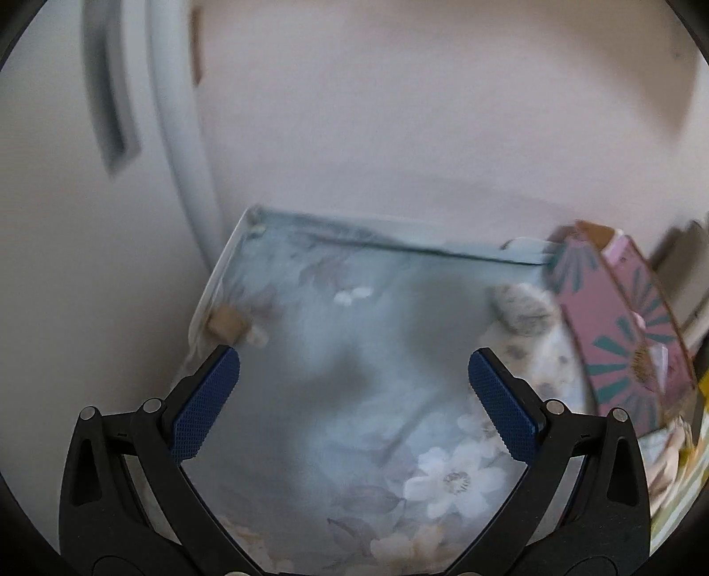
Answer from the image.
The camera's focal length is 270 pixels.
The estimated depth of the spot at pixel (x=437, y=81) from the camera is 0.211 meters.
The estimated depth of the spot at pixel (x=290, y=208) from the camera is 0.341 meters.
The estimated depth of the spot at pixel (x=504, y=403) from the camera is 0.073 meters.
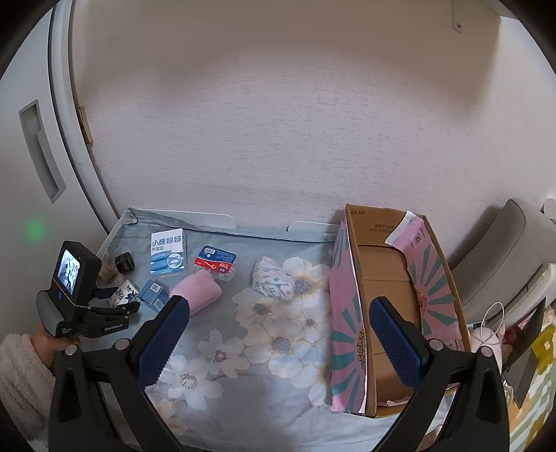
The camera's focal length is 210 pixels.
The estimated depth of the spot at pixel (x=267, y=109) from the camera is 0.245 meters.
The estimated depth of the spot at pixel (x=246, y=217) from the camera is 0.387 meters.
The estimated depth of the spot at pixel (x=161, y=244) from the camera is 0.342 meters.
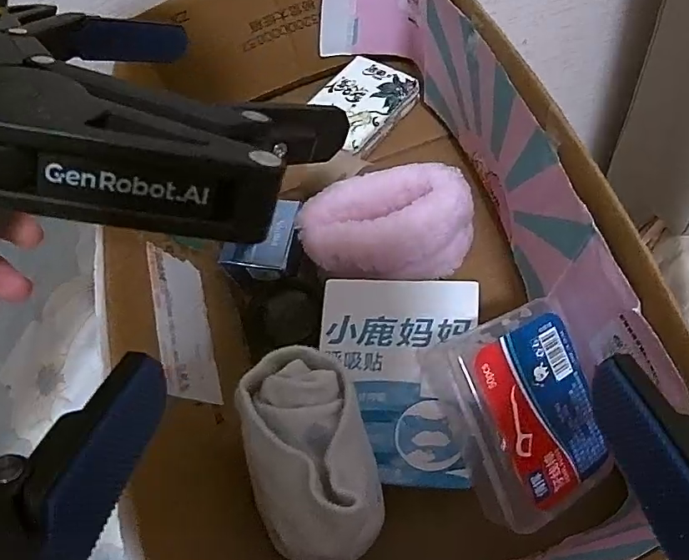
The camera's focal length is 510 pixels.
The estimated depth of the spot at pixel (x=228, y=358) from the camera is 0.205 meters.
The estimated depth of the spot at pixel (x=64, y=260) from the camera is 0.300 meters.
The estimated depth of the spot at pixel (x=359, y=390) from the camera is 0.195 meters.
